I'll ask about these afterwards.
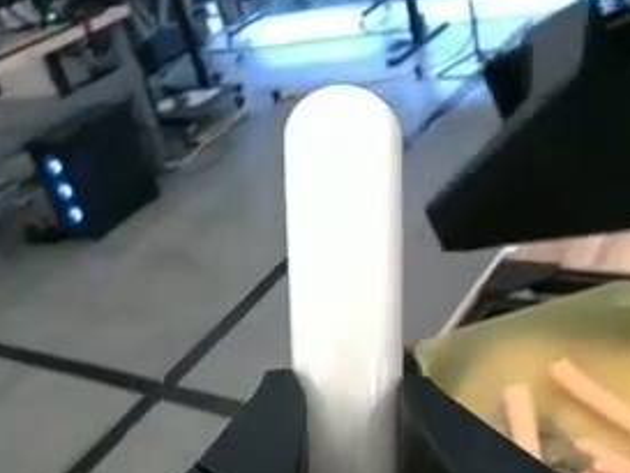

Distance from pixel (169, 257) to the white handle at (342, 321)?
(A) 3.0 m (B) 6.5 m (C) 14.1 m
A

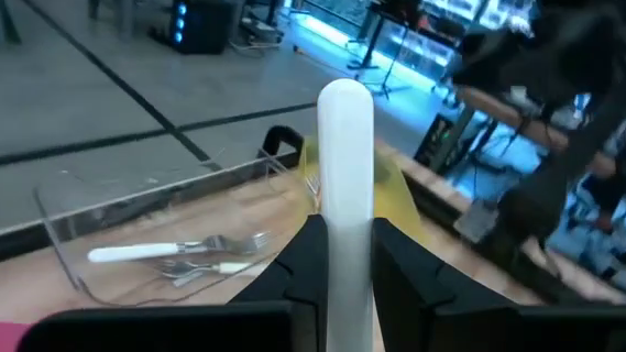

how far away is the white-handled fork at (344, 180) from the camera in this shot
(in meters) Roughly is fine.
0.1 m

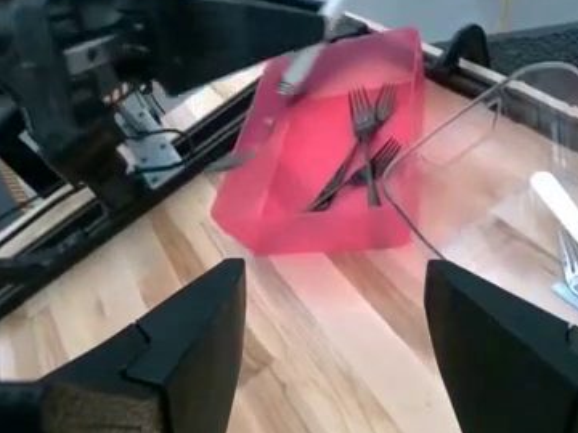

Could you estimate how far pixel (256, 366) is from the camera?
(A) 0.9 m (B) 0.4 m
B

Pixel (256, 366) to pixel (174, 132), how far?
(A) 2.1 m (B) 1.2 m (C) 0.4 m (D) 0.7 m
C

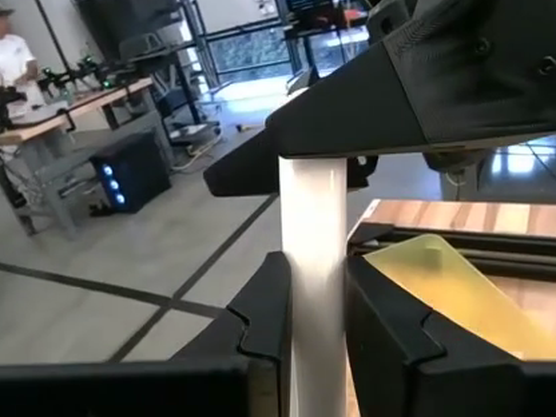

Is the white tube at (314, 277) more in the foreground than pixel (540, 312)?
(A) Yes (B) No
A

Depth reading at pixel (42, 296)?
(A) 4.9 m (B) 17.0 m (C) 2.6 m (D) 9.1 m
C

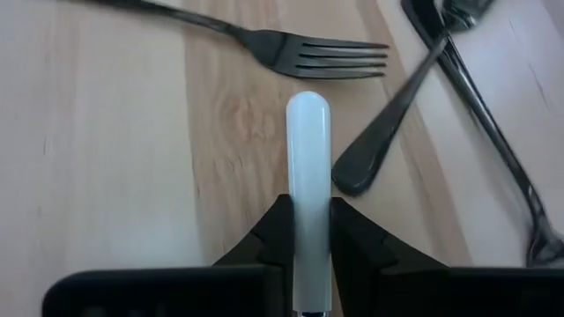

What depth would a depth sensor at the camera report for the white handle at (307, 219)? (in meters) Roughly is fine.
0.1 m

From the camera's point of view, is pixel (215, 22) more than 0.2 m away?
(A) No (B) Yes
A

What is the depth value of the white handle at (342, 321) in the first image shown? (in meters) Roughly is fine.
0.1 m

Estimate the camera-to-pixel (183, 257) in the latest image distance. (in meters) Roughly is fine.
0.1 m

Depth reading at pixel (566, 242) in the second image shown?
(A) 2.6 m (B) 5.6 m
A

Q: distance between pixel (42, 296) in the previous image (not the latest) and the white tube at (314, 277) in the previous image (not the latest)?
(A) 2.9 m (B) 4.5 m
A

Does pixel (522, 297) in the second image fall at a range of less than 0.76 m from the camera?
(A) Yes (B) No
A

